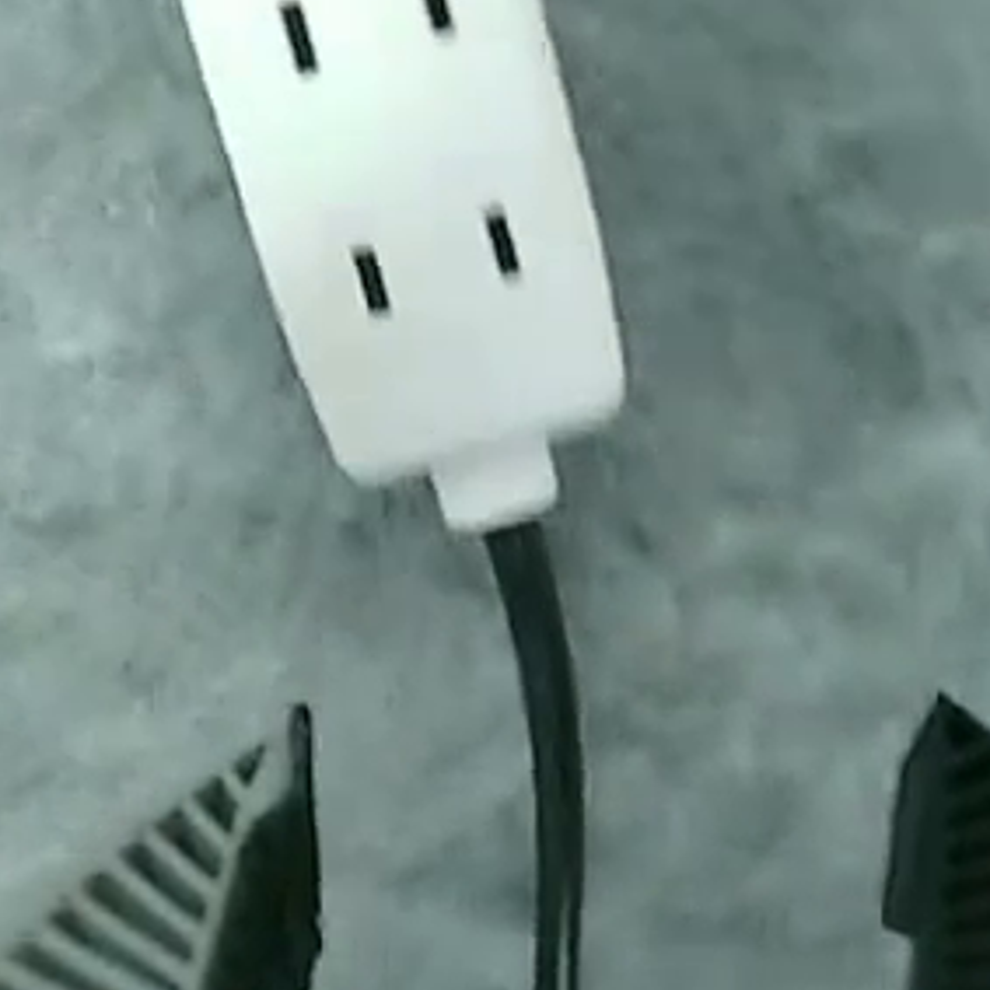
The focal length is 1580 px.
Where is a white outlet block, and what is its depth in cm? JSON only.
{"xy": [407, 176], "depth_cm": 12.4}
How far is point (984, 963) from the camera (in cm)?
9.1
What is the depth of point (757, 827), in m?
0.153
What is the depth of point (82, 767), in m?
0.150
